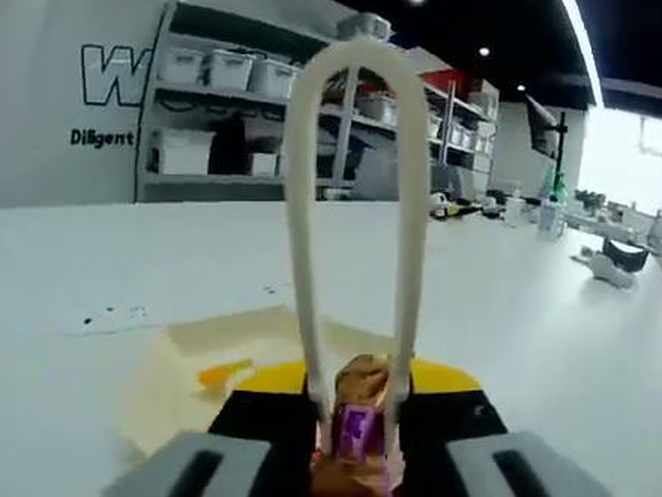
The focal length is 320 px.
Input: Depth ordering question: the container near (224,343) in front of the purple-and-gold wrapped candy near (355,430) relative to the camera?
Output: Nope.
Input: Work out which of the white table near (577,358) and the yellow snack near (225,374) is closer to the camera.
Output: The yellow snack.
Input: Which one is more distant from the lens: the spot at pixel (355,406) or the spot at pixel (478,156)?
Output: The spot at pixel (478,156).
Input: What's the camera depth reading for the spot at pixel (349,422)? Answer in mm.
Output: Approximately 104 mm.
